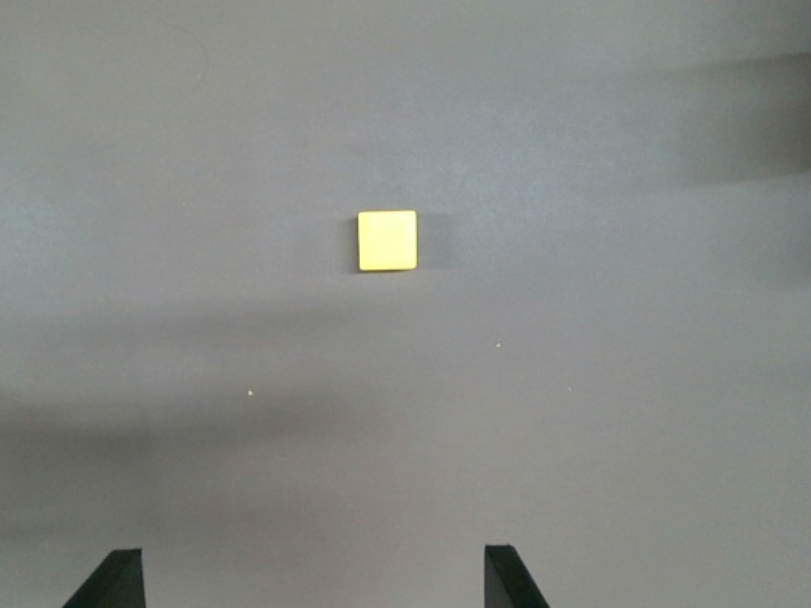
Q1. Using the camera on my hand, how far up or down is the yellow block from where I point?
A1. Up by 118 mm

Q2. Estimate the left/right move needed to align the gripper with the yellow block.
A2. Right by 44 mm

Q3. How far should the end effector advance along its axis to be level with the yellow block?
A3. 348 mm

